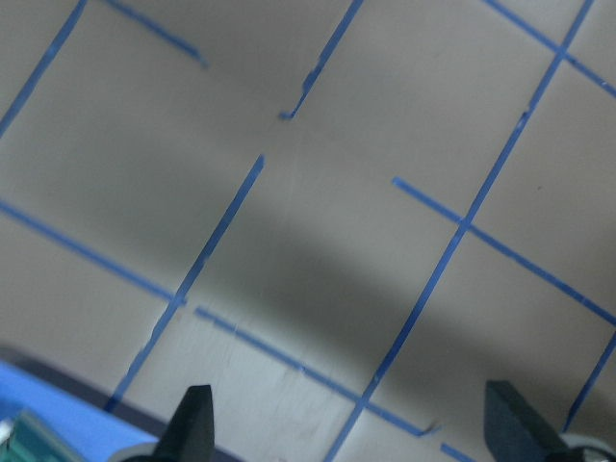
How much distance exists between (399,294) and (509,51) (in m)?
0.302

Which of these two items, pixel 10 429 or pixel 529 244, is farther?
pixel 529 244

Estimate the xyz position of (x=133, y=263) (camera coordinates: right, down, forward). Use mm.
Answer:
(-185, 32, 457)

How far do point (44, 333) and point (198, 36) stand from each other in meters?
0.337

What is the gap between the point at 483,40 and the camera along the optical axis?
19.83 inches

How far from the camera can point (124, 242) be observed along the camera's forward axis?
455 mm

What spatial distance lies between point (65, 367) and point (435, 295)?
39.6 centimetres

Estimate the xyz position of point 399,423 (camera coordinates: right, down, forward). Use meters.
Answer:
(0.095, 0.215, 0.505)

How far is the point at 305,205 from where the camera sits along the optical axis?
1.573ft

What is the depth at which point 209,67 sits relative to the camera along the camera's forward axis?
1.505 feet

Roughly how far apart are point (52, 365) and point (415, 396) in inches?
15.13

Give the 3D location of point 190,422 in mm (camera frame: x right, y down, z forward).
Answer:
(-33, 50, 118)

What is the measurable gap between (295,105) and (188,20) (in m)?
0.136

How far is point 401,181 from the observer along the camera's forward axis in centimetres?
49.5

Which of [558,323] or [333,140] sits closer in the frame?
[333,140]

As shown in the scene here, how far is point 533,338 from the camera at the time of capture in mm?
526

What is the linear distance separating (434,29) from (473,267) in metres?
0.268

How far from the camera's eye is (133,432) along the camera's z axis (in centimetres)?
45.6

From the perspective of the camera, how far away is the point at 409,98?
49.3cm

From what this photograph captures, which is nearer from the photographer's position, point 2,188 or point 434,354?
point 2,188

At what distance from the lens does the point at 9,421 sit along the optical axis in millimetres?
430
